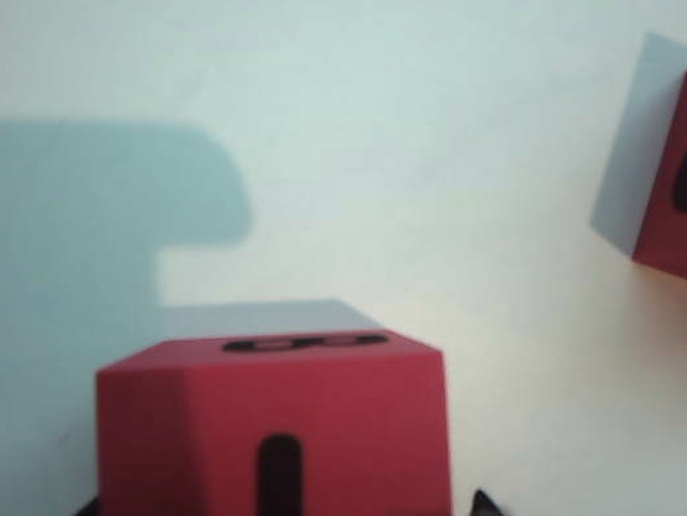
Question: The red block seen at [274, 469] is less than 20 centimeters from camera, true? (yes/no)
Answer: Yes.

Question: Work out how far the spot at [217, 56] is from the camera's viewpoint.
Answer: 13.8 centimeters.

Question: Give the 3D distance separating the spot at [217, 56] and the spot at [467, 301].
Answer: 8.1 centimeters.

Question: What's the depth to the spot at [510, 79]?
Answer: 14.4 centimeters.

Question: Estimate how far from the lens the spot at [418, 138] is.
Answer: 14.1 centimeters.

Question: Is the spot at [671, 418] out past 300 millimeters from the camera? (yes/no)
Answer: No.

